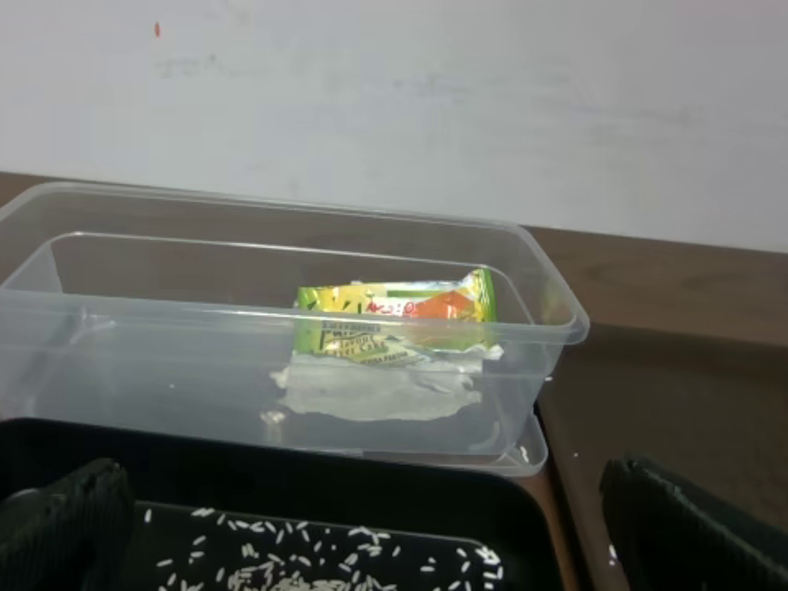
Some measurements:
fingertip plane to the white napkin at pixel 376,388	15.4 centimetres
